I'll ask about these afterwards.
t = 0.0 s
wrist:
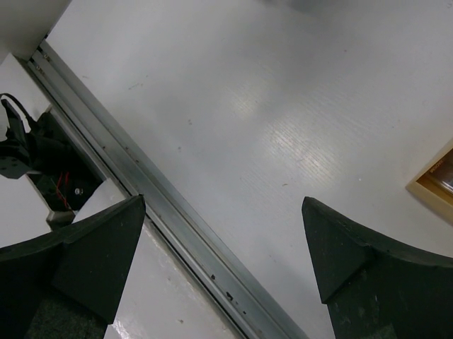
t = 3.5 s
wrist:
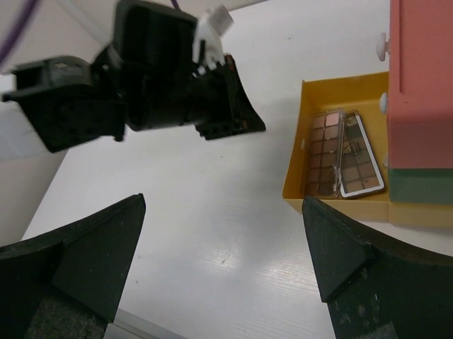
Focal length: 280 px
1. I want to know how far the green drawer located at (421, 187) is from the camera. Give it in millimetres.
roughly 228 mm
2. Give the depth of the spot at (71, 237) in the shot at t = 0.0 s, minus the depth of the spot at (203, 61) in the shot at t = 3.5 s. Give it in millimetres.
-234 mm
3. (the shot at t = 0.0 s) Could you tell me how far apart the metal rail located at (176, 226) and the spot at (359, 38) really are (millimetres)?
roughly 341 mm
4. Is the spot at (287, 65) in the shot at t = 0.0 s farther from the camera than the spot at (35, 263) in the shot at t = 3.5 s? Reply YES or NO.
YES
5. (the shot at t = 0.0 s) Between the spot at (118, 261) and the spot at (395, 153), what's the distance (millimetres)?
roughly 298 mm
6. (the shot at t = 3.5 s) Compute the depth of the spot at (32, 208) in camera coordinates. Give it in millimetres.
roughly 726 mm
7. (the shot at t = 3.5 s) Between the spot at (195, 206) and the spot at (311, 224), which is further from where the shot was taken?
the spot at (195, 206)
